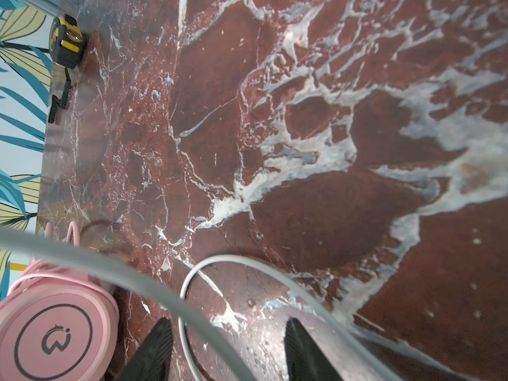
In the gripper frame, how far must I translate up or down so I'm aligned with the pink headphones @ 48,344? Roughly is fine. Down by 4 in.
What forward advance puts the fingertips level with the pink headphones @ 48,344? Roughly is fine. 2 in.
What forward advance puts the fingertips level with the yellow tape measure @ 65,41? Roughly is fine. 13 in.
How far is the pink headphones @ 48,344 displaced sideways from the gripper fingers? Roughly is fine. Left by 6 in.
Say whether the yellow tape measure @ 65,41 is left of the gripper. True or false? True.
